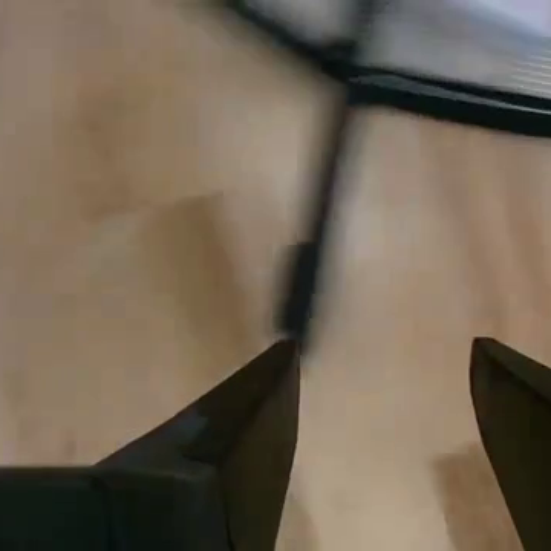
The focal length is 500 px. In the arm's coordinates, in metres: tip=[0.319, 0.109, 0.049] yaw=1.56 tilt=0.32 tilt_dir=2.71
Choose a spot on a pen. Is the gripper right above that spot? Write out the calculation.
Pen: pixel (316, 230)
Going straight down, the gripper lands at: (350, 321)
Error right in the image ≈ -0.011 m
Error up in the image ≈ 0.031 m
Image right, in the arm's axes = (cos(yaw), sin(yaw)) = (cos(1.56), sin(1.56)) = (0.011, 1.000)
Image up, in the arm's axes = (-sin(yaw), cos(yaw)) = (-1.000, 0.011)
Move = error right × image right + error up × image up = -0.011 × (0.011, 1.000) + 0.031 × (-1.000, 0.011) = (-0.031, -0.011) m
Target = tip + move = (0.319, 0.109) + (-0.031, -0.011) = (0.288, 0.098) m
Distance to move = √((-0.031)² + (-0.011)²) = 0.033 m
Lined up (within 0.02 m)? 0.033 ≥ 0.02, so no
